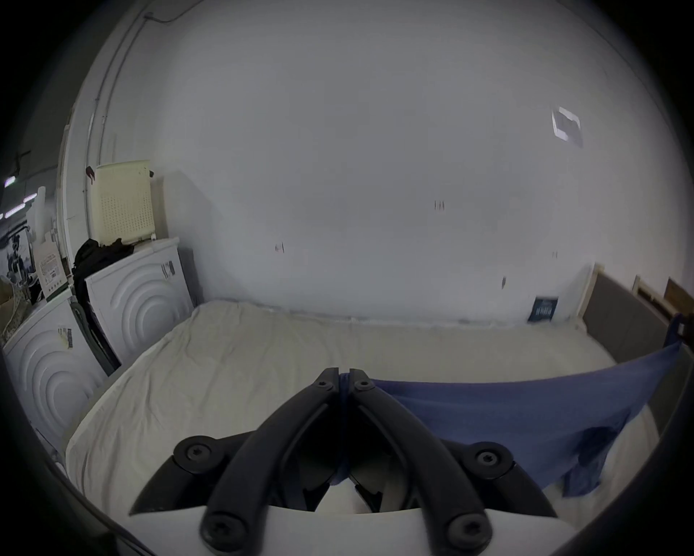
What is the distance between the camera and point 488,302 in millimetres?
774

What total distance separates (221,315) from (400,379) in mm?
760

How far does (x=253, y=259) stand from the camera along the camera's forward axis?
92.8 centimetres

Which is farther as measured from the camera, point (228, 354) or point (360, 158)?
point (360, 158)

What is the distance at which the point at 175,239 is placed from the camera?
33.19 inches

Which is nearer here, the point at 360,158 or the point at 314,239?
the point at 360,158

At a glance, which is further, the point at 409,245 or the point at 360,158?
the point at 409,245

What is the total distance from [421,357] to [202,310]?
3.112 feet

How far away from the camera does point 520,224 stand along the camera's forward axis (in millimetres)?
624

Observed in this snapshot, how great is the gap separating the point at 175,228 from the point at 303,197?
93.5 cm

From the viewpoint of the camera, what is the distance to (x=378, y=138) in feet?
2.070

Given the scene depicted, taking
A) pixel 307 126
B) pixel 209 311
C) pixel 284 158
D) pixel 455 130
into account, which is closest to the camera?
pixel 455 130

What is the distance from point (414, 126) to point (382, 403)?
82.2cm

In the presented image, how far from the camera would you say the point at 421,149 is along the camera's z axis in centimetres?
61.6

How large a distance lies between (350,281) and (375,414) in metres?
0.804

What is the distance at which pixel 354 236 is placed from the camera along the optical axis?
79.4cm

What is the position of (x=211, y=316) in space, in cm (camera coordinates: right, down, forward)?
(-59.9, 16.7, 77.3)

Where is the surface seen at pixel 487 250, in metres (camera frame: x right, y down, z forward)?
(0.561, -0.113, 0.697)

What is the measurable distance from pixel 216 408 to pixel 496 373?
2.629 ft

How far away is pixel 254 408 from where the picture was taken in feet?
1.355

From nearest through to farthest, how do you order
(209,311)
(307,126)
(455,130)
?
1. (455,130)
2. (307,126)
3. (209,311)

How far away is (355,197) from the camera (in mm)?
734

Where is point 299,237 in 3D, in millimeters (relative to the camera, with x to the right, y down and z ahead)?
(-203, -175, 839)
